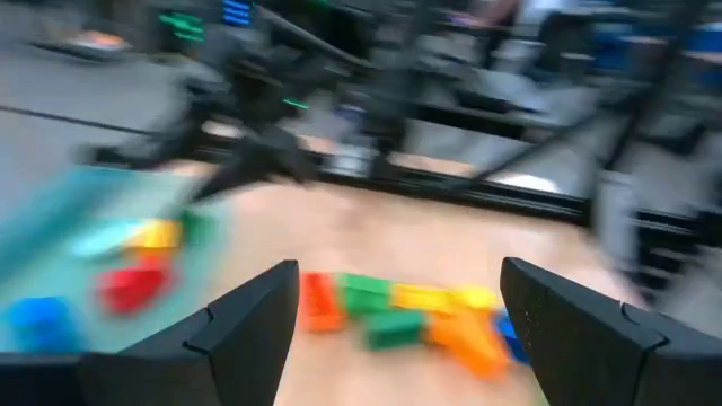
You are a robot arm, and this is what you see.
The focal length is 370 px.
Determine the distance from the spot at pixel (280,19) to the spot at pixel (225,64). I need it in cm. ~6.2cm
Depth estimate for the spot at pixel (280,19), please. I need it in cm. ~30.6cm
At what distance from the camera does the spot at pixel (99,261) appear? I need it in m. ~0.394m
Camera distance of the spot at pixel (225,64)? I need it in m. ~0.289m
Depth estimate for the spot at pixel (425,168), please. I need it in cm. ~68.8cm
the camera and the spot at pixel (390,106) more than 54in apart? no
